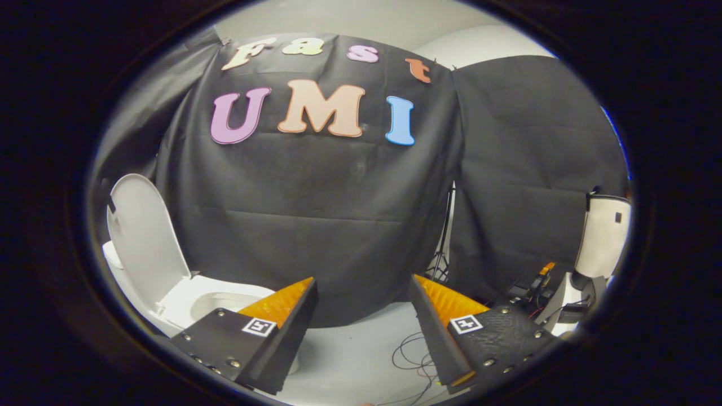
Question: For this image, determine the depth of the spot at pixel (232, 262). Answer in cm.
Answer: 66.3 centimeters or so.

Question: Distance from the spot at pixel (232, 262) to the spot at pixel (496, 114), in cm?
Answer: Just about 158.8 centimeters.

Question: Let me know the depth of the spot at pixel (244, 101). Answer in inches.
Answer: The spot at pixel (244, 101) sits about 22.0 inches away.

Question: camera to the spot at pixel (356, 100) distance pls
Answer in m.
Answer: I'd say 0.705 meters.

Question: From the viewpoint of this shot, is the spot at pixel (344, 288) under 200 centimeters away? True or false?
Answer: True

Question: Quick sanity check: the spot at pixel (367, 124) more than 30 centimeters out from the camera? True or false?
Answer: True

